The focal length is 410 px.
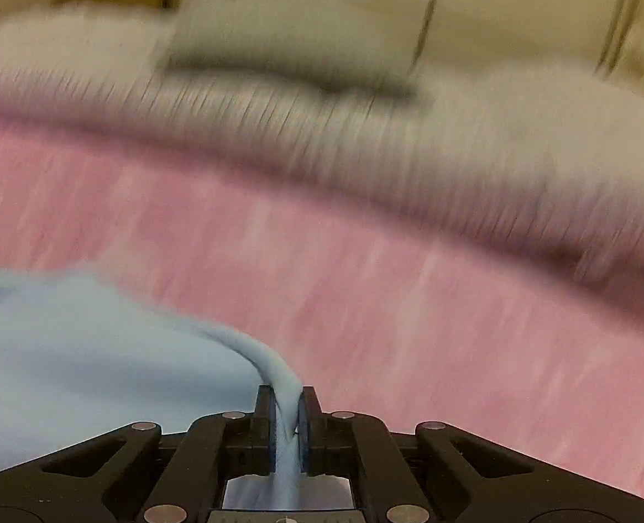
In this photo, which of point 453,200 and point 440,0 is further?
point 440,0

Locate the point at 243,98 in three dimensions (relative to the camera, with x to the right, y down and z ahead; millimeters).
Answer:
(-91, -201, 460)

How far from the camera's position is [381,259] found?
388mm

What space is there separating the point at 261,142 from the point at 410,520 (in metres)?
0.47

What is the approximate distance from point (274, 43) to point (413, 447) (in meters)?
0.54

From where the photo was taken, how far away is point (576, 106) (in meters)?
0.50

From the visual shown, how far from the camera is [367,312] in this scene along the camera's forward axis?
1.079 feet

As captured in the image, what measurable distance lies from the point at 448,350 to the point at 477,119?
0.32 meters

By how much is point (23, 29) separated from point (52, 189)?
64.5 centimetres

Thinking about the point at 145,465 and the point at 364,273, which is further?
the point at 364,273

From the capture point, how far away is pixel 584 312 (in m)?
0.40

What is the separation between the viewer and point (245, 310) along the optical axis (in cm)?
30.3

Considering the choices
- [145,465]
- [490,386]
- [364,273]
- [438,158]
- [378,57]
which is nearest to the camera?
[145,465]

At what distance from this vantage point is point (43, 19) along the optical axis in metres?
0.72

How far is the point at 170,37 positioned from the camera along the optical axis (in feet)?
1.56

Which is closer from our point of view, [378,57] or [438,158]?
[438,158]

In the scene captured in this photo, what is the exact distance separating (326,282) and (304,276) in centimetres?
1.9

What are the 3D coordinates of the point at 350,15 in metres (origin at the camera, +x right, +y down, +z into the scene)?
(0.057, -0.404, 0.577)

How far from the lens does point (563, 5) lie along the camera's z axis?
4.055ft

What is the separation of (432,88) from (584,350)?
1.397ft

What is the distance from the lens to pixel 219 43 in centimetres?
48.0

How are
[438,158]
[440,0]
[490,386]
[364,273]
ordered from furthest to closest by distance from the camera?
[440,0] > [438,158] > [364,273] > [490,386]

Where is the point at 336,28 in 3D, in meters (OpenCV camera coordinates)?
(0.030, -0.349, 0.534)
